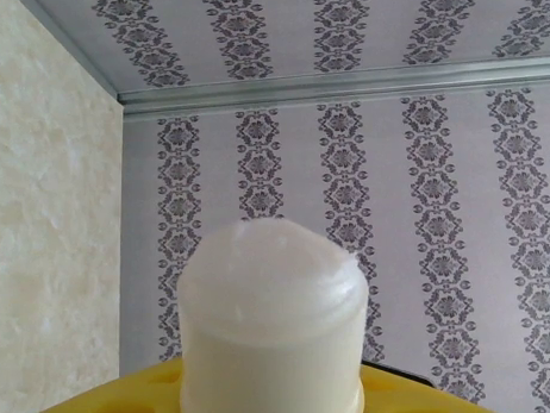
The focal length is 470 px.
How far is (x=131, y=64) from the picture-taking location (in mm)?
691

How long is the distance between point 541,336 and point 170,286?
0.55 m

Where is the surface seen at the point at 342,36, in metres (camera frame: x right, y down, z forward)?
(0.094, -0.237, 0.656)

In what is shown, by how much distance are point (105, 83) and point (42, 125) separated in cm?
23.6

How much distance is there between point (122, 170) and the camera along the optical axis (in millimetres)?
708

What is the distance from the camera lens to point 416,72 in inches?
29.24

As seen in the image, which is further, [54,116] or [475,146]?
[475,146]

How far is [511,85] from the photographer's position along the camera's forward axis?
74.7 centimetres

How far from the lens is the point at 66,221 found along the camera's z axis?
1.742 feet

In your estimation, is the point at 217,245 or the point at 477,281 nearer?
the point at 217,245

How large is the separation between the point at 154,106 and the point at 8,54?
1.097ft

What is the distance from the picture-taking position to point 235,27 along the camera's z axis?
0.62 metres

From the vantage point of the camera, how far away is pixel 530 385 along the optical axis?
0.65m

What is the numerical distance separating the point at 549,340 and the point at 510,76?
402mm

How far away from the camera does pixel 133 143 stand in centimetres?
78.3

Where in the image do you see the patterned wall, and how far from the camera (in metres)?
(516, 221), 0.704 metres

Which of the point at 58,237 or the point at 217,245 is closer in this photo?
the point at 217,245

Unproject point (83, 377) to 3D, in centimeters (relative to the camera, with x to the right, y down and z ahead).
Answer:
(-22.5, 20.1, 54.2)

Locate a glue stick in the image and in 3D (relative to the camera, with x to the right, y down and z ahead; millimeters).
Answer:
(272, 329), at (0, 13, 49)
